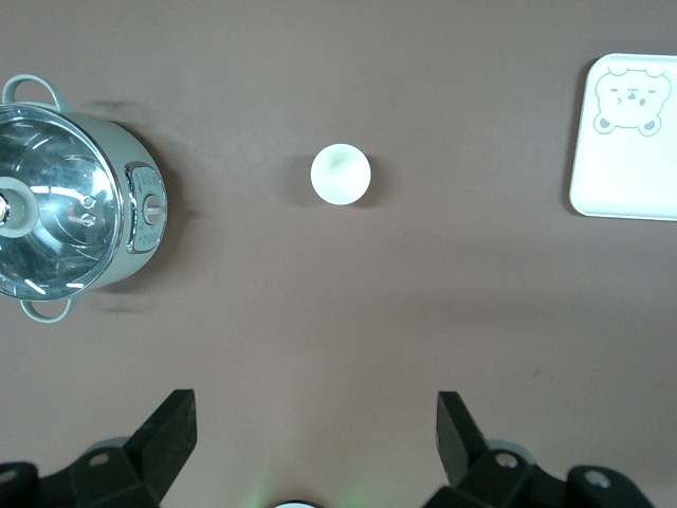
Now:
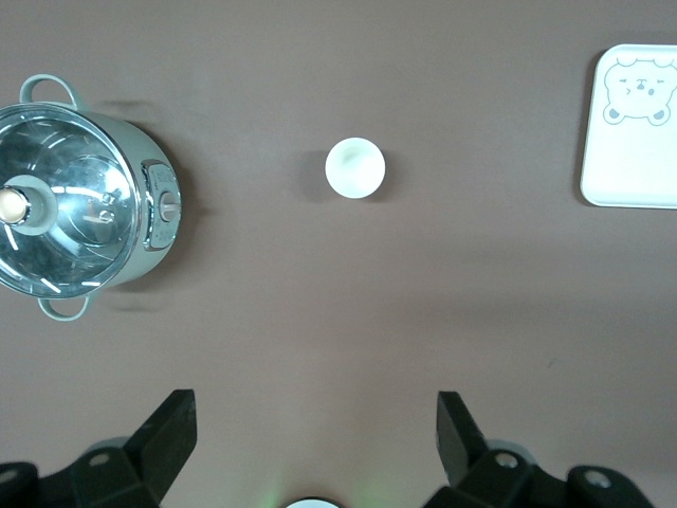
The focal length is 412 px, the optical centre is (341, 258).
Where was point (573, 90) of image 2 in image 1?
[564, 98]
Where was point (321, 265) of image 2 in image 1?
[307, 269]
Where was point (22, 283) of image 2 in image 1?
[5, 284]
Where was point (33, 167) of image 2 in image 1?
[17, 168]
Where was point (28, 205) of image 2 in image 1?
[7, 208]
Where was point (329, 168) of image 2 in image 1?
[314, 175]
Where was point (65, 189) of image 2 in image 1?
[49, 190]
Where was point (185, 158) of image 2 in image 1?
[172, 160]
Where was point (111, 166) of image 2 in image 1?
[97, 167]
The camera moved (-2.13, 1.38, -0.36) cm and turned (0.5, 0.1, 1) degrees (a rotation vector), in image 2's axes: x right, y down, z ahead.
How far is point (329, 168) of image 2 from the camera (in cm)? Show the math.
In image 1: (314, 175)
Lens distortion: small
Without the rotation = (314, 175) rotated by (-0.5, -0.1, -1) degrees = (312, 179)
Parallax in x = 312 - 329 = -17 px
Pixels from centre = 312 - 341 = -29 px
Depth = (focal length * move right - pixels from centre * move ahead) / parallax = (412 * (-2.13) - (-29) * (-0.36)) / (-17) = (-877.56 - 10.44) / (-17) = -888 / (-17) = 52.2 cm
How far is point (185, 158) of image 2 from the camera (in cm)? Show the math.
In image 1: (172, 160)
Lens distortion: small
Without the rotation = (172, 160) rotated by (-0.5, -0.1, -1) degrees = (170, 167)
Parallax in x = 170 - 185 = -15 px
Pixels from centre = 170 - 341 = -171 px
Depth = (focal length * move right - pixels from centre * move ahead) / parallax = (412 * (-2.13) - (-171) * (-0.36)) / (-15) = (-877.56 - 61.56) / (-15) = -939.12 / (-15) = 62.6 cm
